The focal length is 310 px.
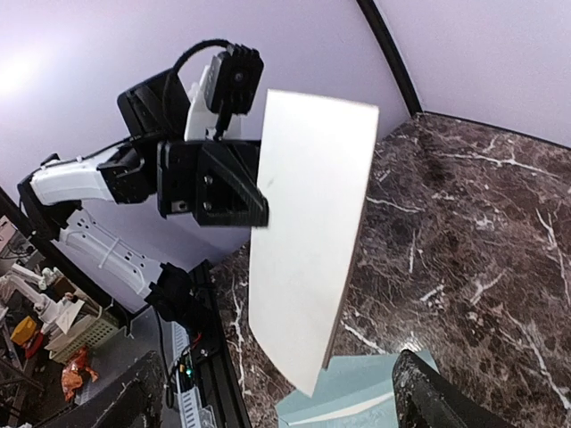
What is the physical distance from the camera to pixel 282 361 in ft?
0.668

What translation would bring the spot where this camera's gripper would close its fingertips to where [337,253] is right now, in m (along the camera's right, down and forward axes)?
(0.028, -0.034, 0.048)

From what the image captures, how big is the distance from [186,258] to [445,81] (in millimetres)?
791

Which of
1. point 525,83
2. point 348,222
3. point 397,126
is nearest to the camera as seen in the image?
point 348,222

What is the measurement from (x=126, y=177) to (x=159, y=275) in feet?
0.812

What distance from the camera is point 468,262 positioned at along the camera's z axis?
1.226ft

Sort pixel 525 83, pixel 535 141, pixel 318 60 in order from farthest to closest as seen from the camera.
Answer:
1. pixel 318 60
2. pixel 535 141
3. pixel 525 83

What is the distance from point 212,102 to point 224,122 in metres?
0.022

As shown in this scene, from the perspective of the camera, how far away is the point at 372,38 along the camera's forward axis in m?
0.692

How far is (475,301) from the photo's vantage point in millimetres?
327

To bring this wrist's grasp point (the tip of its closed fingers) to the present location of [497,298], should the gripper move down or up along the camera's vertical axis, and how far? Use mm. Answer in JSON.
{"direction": "down", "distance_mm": 54}

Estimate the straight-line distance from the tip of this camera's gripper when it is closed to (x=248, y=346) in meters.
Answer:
0.434

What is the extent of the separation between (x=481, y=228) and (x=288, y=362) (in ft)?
1.230

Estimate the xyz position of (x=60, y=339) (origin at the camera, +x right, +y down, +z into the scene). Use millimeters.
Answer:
(-619, 355, 672)

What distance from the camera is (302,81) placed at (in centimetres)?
68.1

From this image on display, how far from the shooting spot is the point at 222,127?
0.236 metres

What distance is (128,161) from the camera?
31.5 centimetres

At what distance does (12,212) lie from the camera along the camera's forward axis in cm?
54.8

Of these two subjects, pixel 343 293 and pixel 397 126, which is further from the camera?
pixel 397 126

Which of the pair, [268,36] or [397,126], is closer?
[268,36]

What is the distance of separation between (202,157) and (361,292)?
0.337m

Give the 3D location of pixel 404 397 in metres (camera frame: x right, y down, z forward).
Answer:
(0.042, 0.059, 0.082)

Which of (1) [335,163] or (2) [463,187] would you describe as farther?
(2) [463,187]

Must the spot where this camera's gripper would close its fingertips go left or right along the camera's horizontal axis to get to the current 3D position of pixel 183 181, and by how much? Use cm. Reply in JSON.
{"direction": "left", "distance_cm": 7.4}

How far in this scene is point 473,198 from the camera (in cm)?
44.6

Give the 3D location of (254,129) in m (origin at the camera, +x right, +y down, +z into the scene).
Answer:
(-0.052, -0.196, 0.685)

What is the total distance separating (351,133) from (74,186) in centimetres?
38.5
